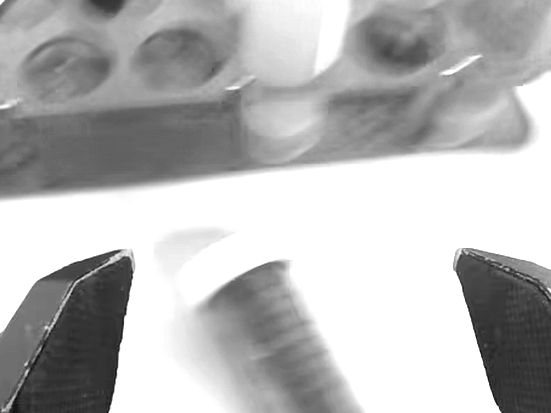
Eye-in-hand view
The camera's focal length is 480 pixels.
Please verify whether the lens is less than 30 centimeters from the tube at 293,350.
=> yes
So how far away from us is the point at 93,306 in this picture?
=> approx. 7.7 centimeters
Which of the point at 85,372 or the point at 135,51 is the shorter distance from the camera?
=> the point at 85,372
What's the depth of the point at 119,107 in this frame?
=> approx. 14.5 centimeters
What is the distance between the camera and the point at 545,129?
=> approx. 19.8 centimeters
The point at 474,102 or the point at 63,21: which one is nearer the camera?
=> the point at 63,21
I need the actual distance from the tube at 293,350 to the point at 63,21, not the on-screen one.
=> approx. 12.9 centimeters
